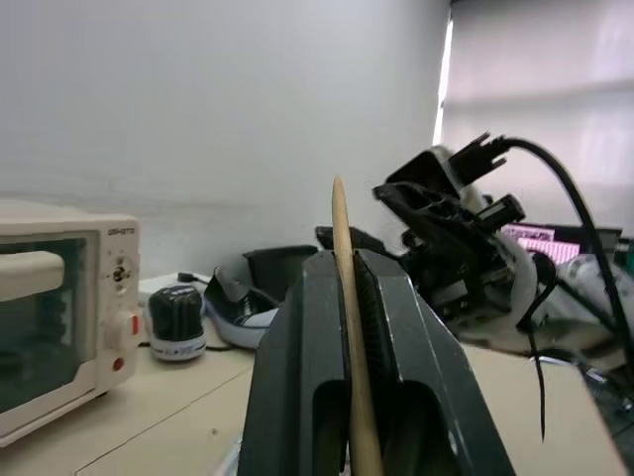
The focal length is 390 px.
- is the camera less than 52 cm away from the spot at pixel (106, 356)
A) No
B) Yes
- B)
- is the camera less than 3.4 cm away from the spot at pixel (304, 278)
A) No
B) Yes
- A)
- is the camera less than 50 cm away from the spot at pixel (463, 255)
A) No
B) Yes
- B)
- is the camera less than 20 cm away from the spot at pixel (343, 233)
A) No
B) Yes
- B)
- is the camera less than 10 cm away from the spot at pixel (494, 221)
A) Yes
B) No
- B)
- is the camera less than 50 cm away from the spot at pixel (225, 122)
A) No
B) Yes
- A)
